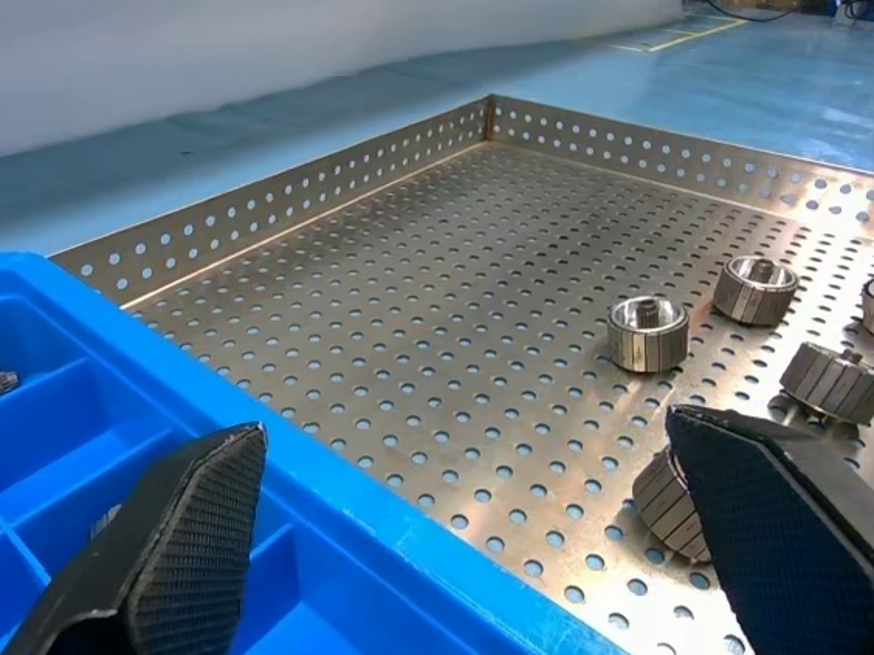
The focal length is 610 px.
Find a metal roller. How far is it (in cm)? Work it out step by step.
Pixel: (646, 327)
Edges: (608, 334), (687, 334)
Span in pixels = 687 - 608 = 79 px
Physical span ~ 3.5 cm
Distance = focal length * physical span / span in pixels = 610 * 3.5 / 79 = 27.0 cm
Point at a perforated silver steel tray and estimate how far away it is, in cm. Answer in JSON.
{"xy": [409, 291], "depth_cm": 35.3}
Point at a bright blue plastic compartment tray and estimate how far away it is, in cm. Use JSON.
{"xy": [350, 603], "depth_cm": 16.5}
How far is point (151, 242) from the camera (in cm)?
33.9
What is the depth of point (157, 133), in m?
0.584
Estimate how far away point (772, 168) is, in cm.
43.3
